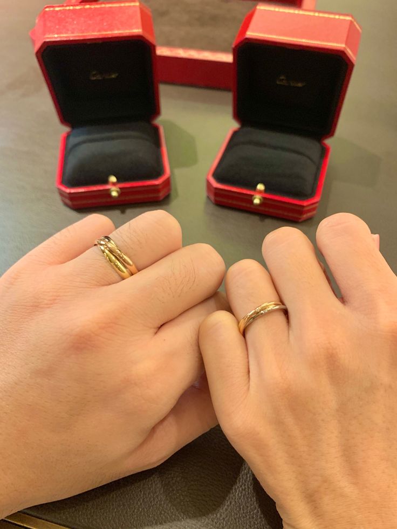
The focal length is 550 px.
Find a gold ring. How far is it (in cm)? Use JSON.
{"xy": [259, 313], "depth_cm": 21.3}
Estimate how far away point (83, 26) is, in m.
0.315
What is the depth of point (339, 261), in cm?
21.7
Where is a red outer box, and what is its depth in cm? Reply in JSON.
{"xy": [299, 39], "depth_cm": 30.6}
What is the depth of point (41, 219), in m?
0.332
